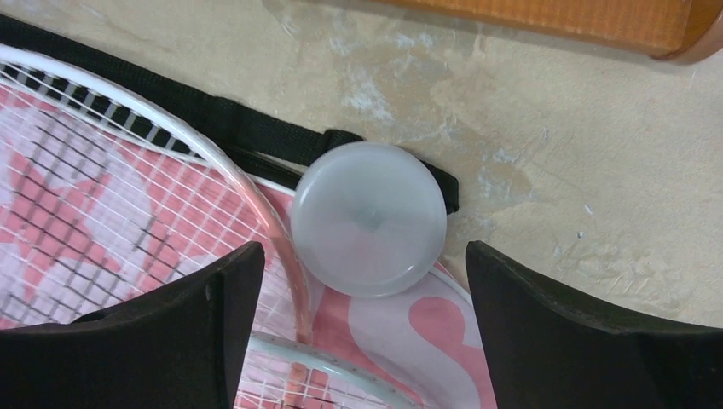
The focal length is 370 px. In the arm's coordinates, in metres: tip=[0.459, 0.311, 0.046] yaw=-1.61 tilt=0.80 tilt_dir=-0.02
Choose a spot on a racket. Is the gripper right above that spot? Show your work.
Racket: at (131, 204)
Going straight down, the gripper lands at: (364, 247)
Gap right in the image ≈ -0.105 m
Gap up in the image ≈ 0.017 m
Image right, in the arm's axes = (cos(yaw), sin(yaw)) = (cos(-1.61), sin(-1.61)) = (-0.039, -0.999)
Image up, in the arm's axes = (-sin(yaw), cos(yaw)) = (0.999, -0.039)
Move = gap right × image right + gap up × image up = -0.105 × (-0.039, -0.999) + 0.017 × (0.999, -0.039) = (0.021, 0.104) m
New position = tip + move = (0.459, 0.311) + (0.021, 0.104) = (0.480, 0.415) m
Length of the move = √(0.021² + 0.104²) = 0.106 m
Lined up (within 0.02 m)? 0.106 ≥ 0.02, so no
